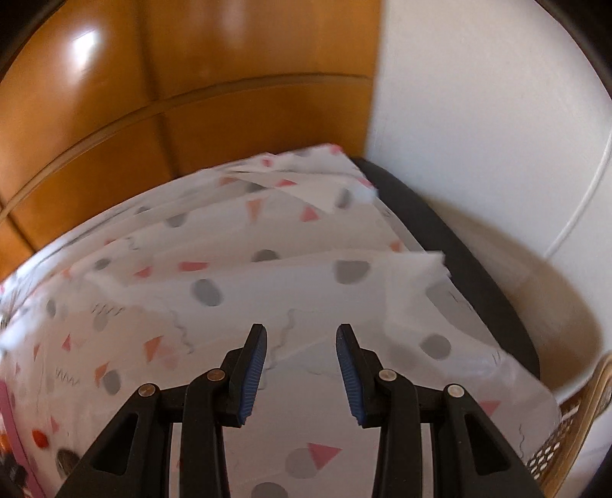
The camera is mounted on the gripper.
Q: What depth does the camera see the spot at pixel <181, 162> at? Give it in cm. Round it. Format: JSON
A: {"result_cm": 32}
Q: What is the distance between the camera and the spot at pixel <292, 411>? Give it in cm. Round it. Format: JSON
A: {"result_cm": 17}
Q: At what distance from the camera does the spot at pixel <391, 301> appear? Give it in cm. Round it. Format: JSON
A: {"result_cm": 19}
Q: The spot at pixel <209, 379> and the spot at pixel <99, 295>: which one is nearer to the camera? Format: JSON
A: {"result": "spot at pixel <209, 379>"}
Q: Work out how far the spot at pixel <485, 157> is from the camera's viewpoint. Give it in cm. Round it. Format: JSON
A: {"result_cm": 23}
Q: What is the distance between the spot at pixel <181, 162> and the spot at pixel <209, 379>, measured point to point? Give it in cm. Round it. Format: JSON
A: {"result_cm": 36}
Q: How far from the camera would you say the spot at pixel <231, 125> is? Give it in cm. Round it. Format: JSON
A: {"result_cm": 31}
